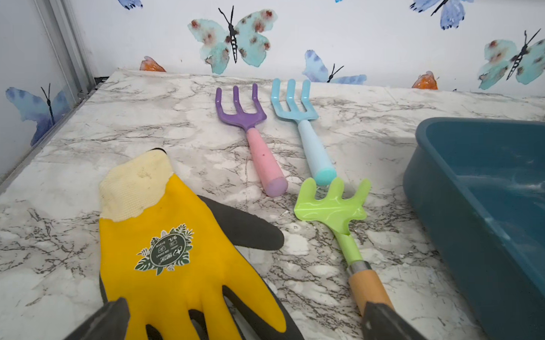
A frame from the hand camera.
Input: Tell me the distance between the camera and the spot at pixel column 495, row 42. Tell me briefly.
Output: Roughly 52.0 centimeters.
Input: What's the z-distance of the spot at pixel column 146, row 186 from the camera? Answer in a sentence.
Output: I'd estimate 22.2 centimeters.
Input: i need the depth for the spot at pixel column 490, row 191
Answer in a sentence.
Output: The camera is 31.8 centimeters from the spot at pixel column 490, row 191.
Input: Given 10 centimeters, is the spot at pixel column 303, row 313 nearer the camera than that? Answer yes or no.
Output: no
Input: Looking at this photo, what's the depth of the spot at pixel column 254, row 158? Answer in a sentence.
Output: I'd say 29.2 centimeters.
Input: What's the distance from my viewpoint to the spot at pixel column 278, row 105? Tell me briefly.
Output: About 40.4 centimeters.
